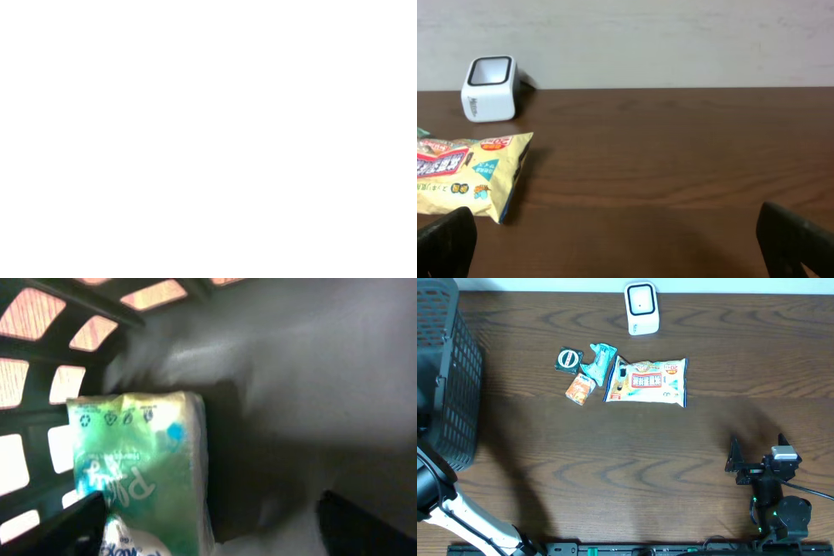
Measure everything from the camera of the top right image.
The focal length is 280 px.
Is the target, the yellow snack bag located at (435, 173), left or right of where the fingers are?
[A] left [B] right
[A] left
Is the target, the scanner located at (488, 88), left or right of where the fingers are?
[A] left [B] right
[A] left
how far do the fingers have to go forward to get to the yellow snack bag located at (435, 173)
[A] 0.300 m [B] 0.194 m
[B] 0.194 m
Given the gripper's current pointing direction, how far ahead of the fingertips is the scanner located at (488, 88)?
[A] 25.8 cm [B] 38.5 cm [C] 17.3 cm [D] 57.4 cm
[B] 38.5 cm
